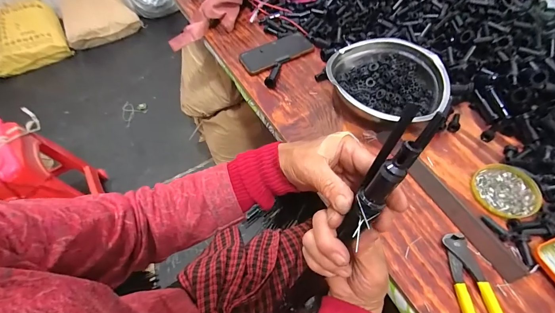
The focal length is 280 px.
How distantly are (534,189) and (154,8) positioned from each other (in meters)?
2.779

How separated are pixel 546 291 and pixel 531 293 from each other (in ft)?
0.058

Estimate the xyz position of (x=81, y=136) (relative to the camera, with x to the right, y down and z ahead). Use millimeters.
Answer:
(-1242, -127, 1765)

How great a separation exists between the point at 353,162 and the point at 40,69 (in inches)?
110.45

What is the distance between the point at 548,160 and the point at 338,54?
37.9 cm

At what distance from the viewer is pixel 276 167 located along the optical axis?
31.5 centimetres

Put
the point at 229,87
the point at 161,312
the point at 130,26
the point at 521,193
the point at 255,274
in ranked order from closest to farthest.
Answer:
1. the point at 521,193
2. the point at 161,312
3. the point at 255,274
4. the point at 229,87
5. the point at 130,26

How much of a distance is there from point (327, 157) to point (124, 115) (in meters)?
1.818

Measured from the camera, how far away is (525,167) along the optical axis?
0.425m

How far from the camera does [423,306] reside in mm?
342

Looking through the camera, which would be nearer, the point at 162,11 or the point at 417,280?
the point at 417,280

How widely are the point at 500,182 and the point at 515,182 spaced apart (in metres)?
0.023

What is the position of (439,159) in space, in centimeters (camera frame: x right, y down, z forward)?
(26.9, 0.5, 46.2)

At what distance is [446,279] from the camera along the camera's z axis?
0.355 metres

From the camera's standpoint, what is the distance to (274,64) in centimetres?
61.4

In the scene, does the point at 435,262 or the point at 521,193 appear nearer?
the point at 435,262

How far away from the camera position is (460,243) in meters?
0.366

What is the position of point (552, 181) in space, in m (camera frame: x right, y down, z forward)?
(0.398, 0.036, 0.403)

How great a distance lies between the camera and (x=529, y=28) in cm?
50.0

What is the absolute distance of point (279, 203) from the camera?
3.993 feet

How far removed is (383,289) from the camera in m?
0.274

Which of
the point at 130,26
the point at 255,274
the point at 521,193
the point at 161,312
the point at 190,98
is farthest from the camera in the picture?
the point at 130,26
